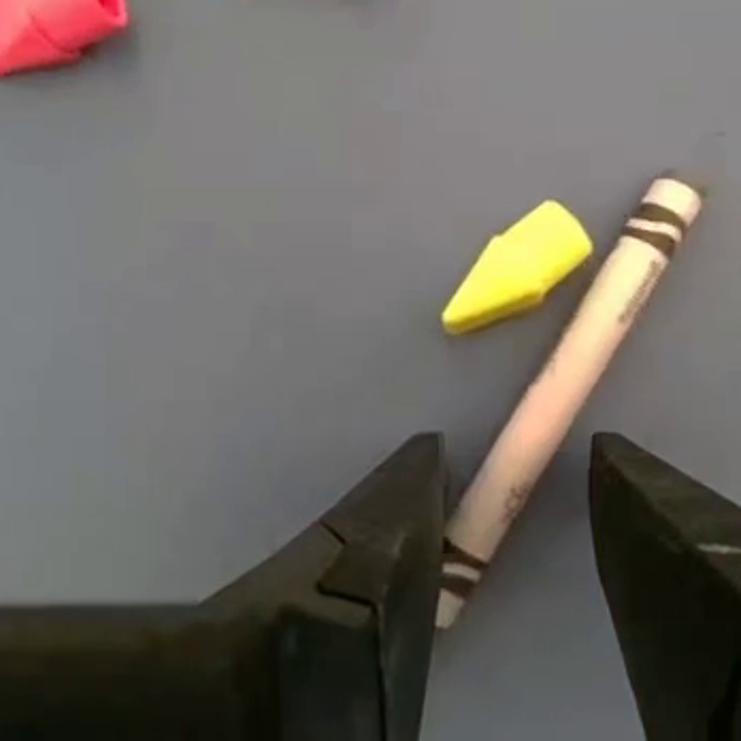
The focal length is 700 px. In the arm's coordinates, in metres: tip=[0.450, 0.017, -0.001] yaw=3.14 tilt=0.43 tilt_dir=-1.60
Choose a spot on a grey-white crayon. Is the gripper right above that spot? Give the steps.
Grey-white crayon: pixel (571, 369)
Where the gripper would land: (519, 473)
Gap right in the picture ≈ 0.008 m
Gap up in the picture ≈ 0.016 m
Picture right, in the arm's axes = (cos(yaw), sin(yaw)) = (cos(3.14), sin(3.14)) = (-1.000, 0.002)
Picture up, in the arm's axes = (-sin(yaw), cos(yaw)) = (-0.002, -1.000)
Move = gap right × picture right + gap up × picture up = 0.008 × (-1.000, 0.002) + 0.016 × (-0.002, -1.000) = (-0.008, -0.016) m
New position = tip + move = (0.450, 0.017) + (-0.008, -0.016) = (0.442, 0.001) m
Length of the move = √((-0.008)² + (-0.016)²) = 0.018 m
Lined up (within 0.02 m)? 0.018 < 0.02, so yes
